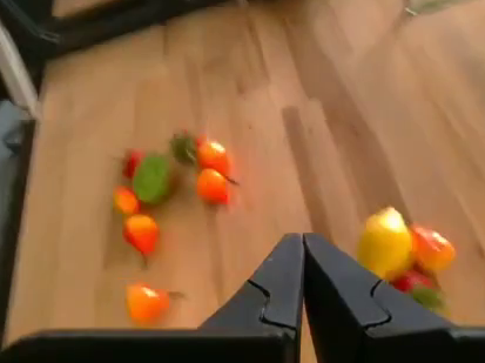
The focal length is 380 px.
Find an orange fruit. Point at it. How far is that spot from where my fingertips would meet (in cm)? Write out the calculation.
Where the fingertips would meet: at (307, 245), depth ≈ 10.9 cm
Orange fruit: at (211, 181), depth ≈ 36.8 cm
Forward = object depth - fingertip depth = 36.8 - 10.9 = 25.9 cm
Right of the fingertips ≈ -6.7 cm
Down from the fingertips ≈ -1.7 cm
Distance = √(forward² + right² + down²) = √(25.9² + (-6.7)² + (-1.7)²) = 26.8 cm
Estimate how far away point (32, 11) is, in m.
0.546
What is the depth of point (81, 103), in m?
0.501
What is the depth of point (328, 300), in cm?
7.6
